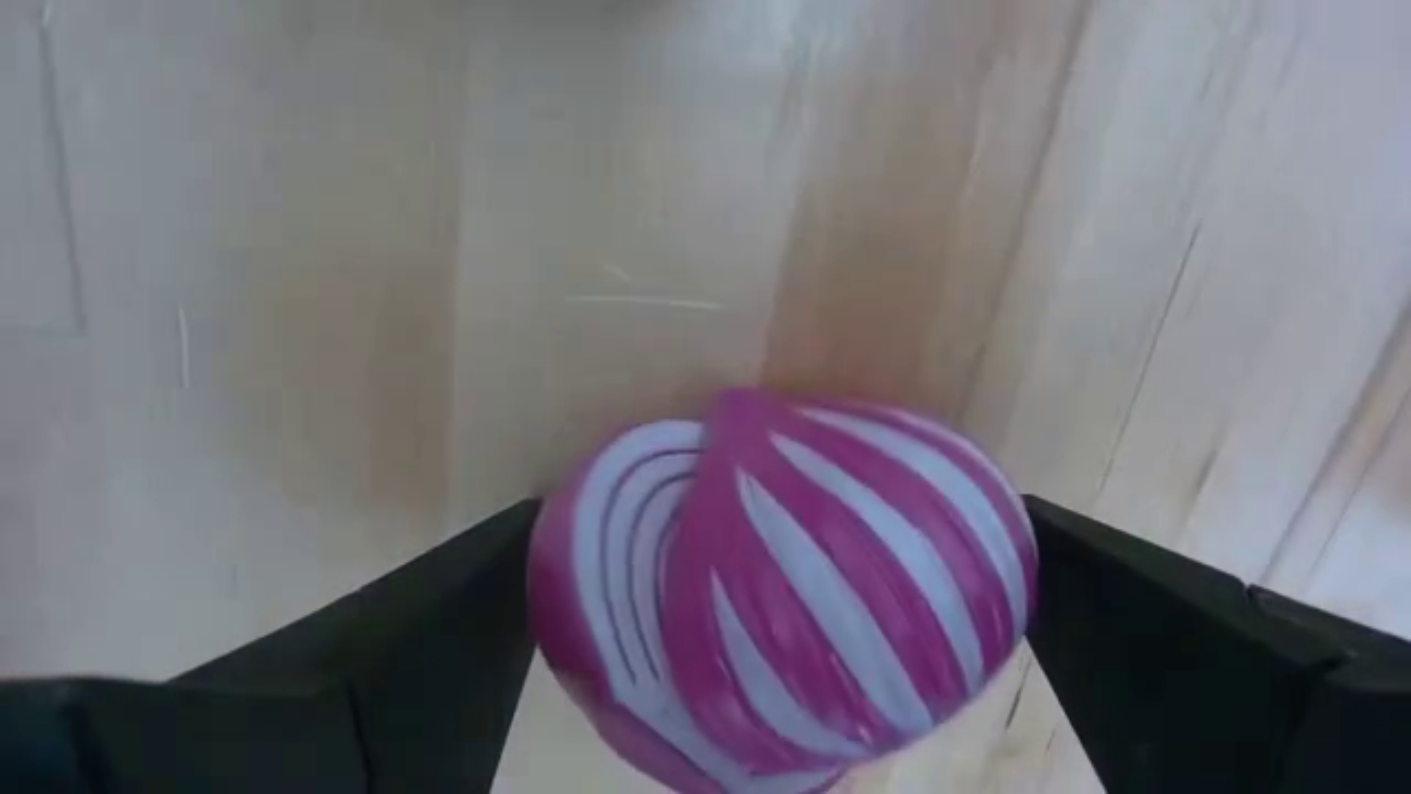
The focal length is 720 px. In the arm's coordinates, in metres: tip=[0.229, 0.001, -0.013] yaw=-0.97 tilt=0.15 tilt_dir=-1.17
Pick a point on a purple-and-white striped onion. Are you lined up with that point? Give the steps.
Purple-and-white striped onion: pixel (777, 594)
Going straight down, the gripper lands at: (777, 524)
Gap right in the picture: about -0.008 m
Gap up in the picture: about 0.010 m (measured parallel to the ground, though from here the point appears below the landing spot)
Picture right, in the arm's axes = (cos(yaw), sin(yaw)) = (cos(-0.97), sin(-0.97)) = (0.565, -0.825)
Picture up, in the arm's axes = (-sin(yaw), cos(yaw)) = (0.825, 0.565)
Move = gap right * picture right + gap up * picture up = -0.008 * (0.565, -0.825) + 0.010 * (0.825, 0.565) = (0.004, 0.012) m
Goal = tip + move = (0.229, 0.001) + (0.004, 0.012) = (0.233, 0.013) m
Length of the move = sqrt(0.004^2 + 0.012^2) = 0.013 m
Lined up (within 0.02 m)? 0.013 < 0.02, so yes
